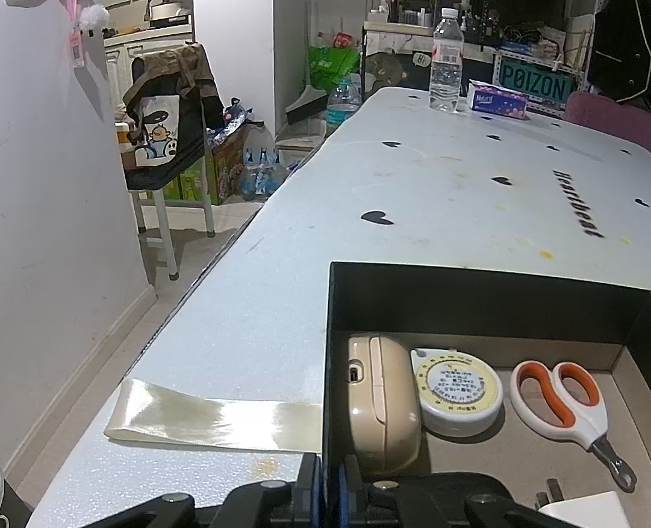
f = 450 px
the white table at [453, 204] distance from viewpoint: 46.7cm
